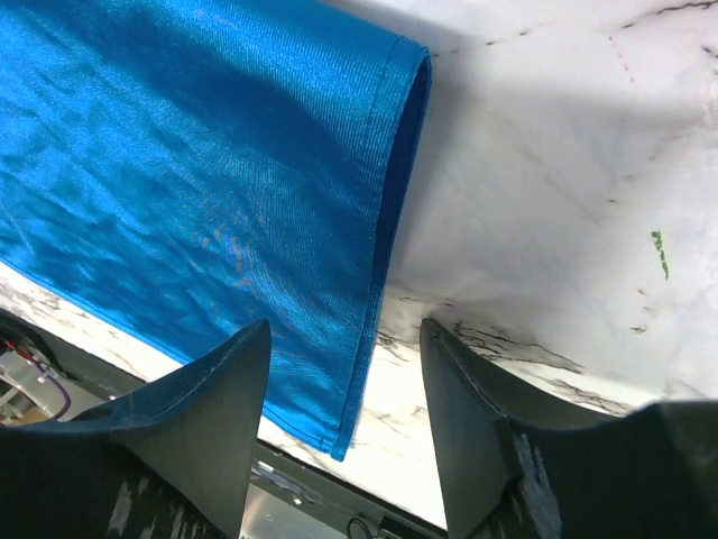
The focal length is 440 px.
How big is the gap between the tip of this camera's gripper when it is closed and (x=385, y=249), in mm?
37

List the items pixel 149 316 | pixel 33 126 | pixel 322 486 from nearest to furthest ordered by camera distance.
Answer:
pixel 33 126, pixel 149 316, pixel 322 486

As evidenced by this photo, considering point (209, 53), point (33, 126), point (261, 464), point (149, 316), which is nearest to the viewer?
point (209, 53)

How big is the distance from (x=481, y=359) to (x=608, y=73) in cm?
6.4

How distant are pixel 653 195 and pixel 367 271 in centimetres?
7.6

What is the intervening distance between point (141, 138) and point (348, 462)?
222 mm

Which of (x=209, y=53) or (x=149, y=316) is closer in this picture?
(x=209, y=53)

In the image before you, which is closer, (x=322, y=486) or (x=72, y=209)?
(x=72, y=209)

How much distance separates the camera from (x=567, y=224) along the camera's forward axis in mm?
101

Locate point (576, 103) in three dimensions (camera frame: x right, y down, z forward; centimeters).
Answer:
(4.1, -3.2, 8.4)

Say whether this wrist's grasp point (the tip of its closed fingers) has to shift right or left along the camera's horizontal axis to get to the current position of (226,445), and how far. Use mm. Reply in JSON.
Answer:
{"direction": "left", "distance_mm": 24}

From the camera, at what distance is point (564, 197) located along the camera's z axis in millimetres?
97

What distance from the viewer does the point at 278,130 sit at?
0.11 meters

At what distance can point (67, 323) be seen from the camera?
1.242 ft

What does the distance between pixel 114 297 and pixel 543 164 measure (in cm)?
26.1

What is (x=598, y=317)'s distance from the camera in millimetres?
115

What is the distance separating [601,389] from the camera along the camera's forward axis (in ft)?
0.43

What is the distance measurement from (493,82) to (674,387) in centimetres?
9.6

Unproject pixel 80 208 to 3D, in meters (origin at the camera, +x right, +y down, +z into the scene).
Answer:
(-0.135, -0.030, 0.209)

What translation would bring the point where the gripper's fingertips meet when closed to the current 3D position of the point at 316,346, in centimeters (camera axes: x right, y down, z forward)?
(-1.3, 1.2, 3.8)

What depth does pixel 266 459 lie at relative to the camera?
382mm

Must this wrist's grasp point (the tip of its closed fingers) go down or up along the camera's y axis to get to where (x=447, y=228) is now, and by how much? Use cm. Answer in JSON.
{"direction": "up", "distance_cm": 3.1}

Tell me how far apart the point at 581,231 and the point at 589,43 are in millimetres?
41

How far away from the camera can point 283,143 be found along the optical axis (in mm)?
114

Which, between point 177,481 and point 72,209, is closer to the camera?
point 177,481

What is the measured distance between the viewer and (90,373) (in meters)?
0.48

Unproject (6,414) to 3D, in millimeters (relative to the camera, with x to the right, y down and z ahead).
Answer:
(-1893, 760, 2316)
